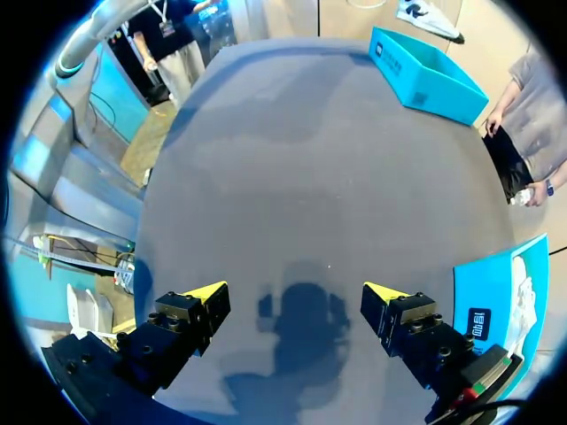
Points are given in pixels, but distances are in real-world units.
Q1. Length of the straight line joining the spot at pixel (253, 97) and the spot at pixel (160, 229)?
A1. About 15.0 inches.

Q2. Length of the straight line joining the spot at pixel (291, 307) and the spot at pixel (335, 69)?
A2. About 24.8 inches.

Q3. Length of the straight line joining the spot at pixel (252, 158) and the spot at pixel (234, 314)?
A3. About 10.9 inches.

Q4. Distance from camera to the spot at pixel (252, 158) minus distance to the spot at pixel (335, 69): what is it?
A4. About -3.8 inches.

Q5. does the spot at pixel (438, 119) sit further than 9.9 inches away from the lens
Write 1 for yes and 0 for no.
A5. 1

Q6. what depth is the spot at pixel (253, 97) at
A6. About 15.6 inches.

